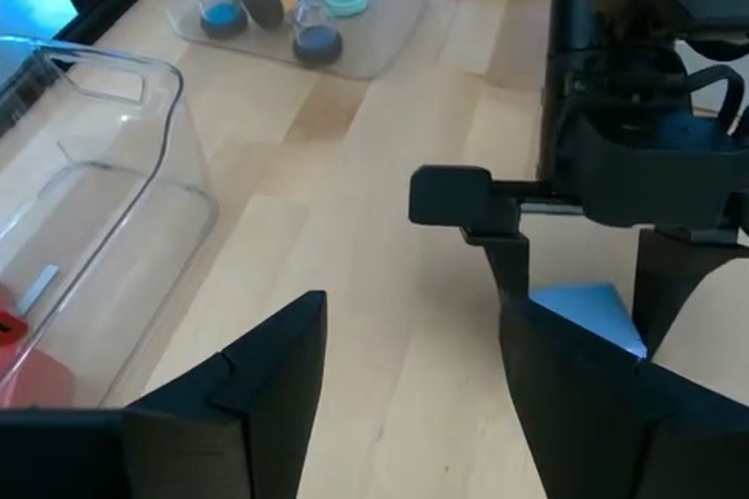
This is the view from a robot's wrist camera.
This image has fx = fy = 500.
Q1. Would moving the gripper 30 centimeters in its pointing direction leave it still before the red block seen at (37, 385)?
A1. no

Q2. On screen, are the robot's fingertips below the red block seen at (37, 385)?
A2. No.

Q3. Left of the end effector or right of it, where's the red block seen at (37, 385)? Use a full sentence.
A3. Compared with the jaws, the red block seen at (37, 385) is off to the left.

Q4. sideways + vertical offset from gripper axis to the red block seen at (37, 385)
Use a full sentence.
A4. The in-plane displacement from the gripper axis to the red block seen at (37, 385) amounts to 18.4 centimeters to the left and 11.3 centimeters down.

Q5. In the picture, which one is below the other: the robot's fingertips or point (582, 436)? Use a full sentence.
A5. In the picture, point (582, 436) is below the robot's fingertips.

